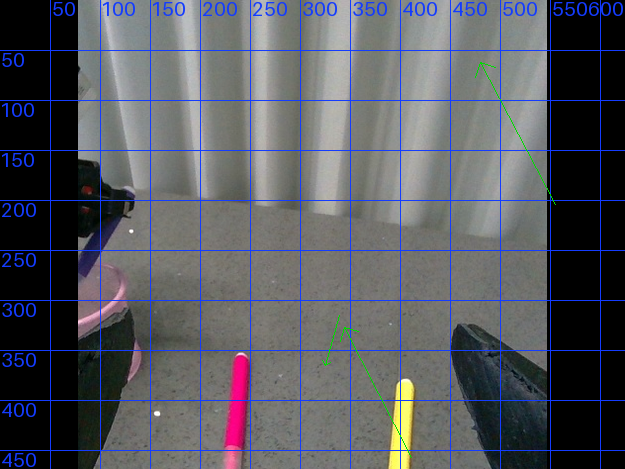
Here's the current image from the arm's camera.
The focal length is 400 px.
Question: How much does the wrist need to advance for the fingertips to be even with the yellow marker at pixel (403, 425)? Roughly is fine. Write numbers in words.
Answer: Thirteen centimetres

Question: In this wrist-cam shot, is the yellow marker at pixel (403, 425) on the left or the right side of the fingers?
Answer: Right

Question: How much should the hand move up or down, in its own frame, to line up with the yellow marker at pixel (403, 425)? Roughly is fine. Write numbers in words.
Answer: Twenty-three centimetres down

